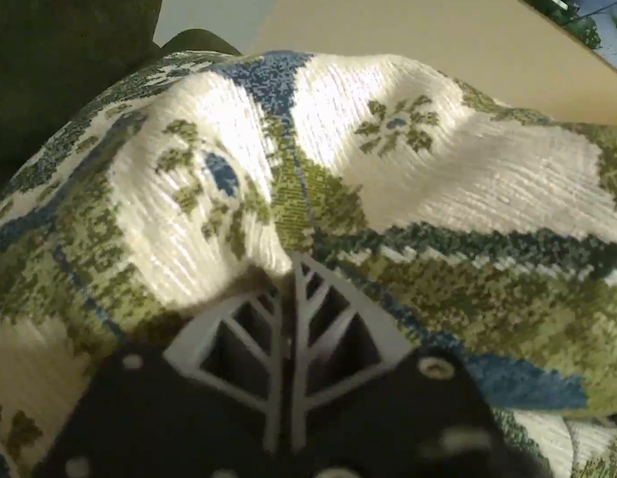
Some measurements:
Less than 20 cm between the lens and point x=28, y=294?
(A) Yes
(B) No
A
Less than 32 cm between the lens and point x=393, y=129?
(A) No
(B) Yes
B
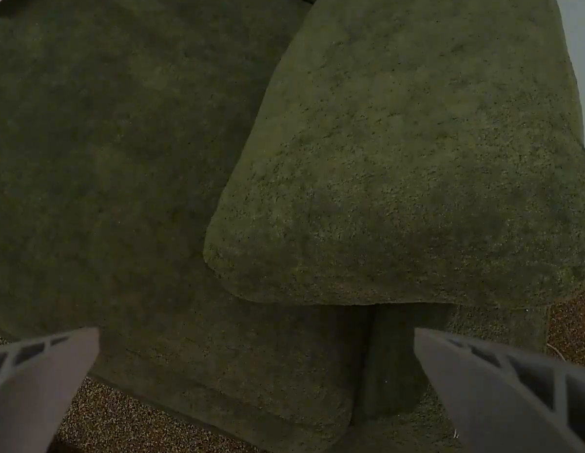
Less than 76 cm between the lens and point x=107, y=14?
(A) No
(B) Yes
B
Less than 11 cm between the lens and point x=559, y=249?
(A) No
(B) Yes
A
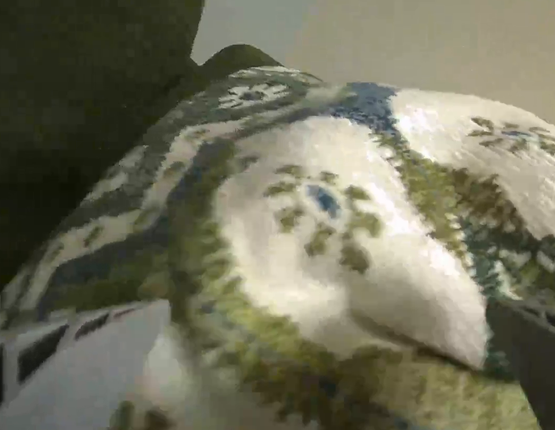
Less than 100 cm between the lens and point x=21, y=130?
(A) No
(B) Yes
B
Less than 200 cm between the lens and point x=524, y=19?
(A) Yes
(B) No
A
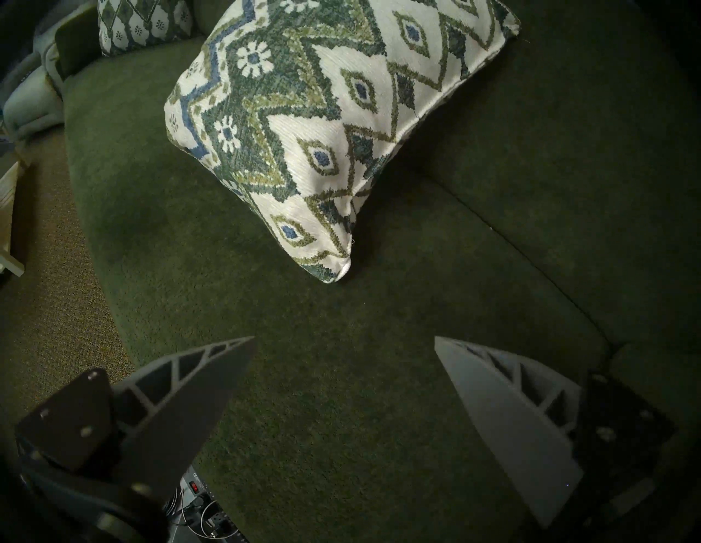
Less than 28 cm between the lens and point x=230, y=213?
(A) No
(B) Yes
A
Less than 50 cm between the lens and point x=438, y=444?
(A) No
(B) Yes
B
